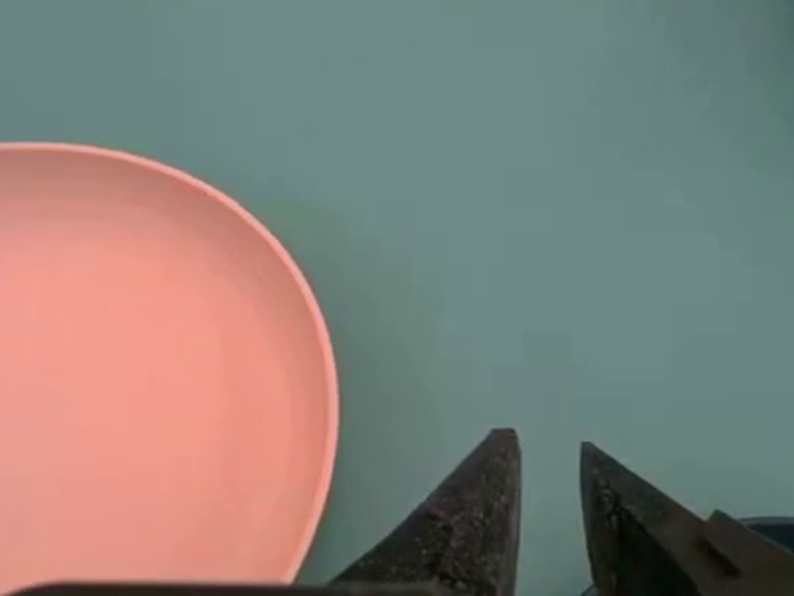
How far is the pink plate at x=60, y=398 laterally from where the fingertips are (m)? 0.140 m to the left.
How far does the pink plate at x=60, y=398 lie from the point of view of this shot (m)? 0.196 m.
